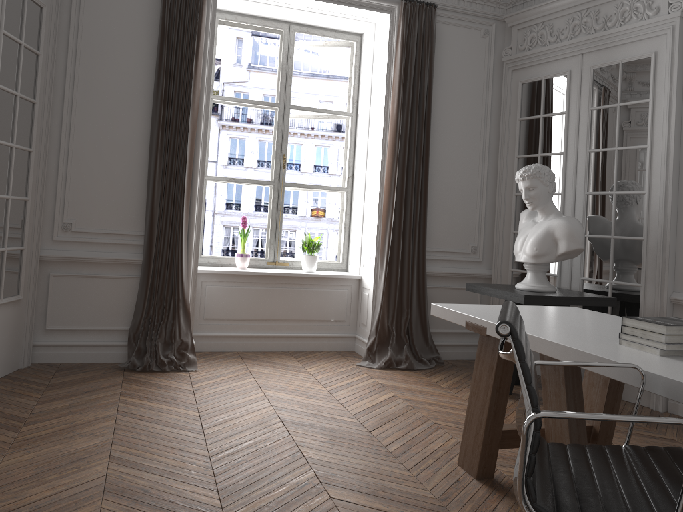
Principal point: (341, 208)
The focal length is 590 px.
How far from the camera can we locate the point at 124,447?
281 cm

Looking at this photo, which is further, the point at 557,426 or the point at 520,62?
the point at 520,62

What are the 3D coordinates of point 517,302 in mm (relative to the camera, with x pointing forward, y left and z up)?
(3918, -1172, -626)

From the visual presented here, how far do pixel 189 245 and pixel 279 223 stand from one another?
1117 millimetres

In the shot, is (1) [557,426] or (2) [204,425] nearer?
(1) [557,426]

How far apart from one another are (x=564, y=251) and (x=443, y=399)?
1.30 metres

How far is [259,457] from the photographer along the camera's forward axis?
2.80 m

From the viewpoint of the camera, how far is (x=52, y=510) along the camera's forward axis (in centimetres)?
218

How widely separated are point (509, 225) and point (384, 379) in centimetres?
182

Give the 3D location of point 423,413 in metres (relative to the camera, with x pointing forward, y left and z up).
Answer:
(3.65, -0.51, -1.27)

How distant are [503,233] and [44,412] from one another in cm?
380

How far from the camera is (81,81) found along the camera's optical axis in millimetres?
4382

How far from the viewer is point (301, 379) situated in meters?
4.28

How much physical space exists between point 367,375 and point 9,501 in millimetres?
2720

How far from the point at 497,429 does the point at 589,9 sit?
3520 millimetres

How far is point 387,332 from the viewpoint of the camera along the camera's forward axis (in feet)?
16.2

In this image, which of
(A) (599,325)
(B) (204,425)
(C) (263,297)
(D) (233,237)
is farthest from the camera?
(D) (233,237)

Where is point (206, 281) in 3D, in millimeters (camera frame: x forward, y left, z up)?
(4985, 1142, -622)

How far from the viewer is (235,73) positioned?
827cm

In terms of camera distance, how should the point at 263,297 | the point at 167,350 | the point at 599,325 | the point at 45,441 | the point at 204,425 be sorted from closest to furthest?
the point at 599,325 → the point at 45,441 → the point at 204,425 → the point at 167,350 → the point at 263,297

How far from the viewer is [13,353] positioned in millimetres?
3957

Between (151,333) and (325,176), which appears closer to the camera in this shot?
(151,333)

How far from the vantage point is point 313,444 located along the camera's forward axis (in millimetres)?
3010
